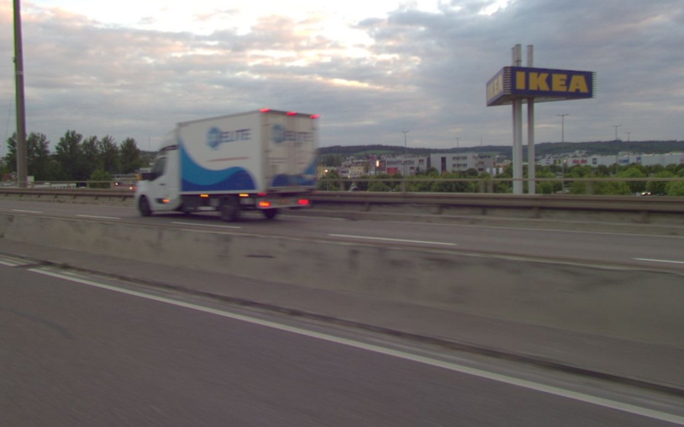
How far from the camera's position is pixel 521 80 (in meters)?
62.9

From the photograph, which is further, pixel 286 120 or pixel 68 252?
pixel 286 120

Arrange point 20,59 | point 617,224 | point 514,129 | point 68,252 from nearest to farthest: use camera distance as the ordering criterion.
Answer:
point 68,252 → point 617,224 → point 20,59 → point 514,129

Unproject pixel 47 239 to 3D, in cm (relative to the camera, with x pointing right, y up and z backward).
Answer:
(-608, -52, -1102)

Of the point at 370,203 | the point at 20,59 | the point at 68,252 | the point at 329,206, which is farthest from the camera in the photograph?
the point at 20,59

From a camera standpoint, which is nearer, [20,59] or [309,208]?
[309,208]

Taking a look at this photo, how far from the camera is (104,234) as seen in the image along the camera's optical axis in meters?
9.72

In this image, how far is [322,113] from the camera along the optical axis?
1433 centimetres

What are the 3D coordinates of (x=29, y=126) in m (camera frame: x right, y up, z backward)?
(-27.82, 7.55, -46.79)

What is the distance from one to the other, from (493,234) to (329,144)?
475cm

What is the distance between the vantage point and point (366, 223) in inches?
615

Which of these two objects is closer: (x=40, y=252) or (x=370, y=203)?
(x=40, y=252)

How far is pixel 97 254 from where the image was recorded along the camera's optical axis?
9.60m

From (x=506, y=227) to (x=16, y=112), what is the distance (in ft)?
153

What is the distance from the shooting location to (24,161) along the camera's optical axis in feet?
153

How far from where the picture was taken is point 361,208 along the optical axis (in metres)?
17.8

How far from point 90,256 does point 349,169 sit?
7.70 meters

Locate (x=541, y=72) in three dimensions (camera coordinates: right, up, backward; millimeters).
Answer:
(22727, 15764, -63942)

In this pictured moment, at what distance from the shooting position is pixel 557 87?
65.0 metres

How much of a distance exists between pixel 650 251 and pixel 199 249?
7309 mm

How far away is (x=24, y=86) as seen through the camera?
4630cm

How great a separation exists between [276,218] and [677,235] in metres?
9.08

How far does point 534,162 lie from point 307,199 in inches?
2255
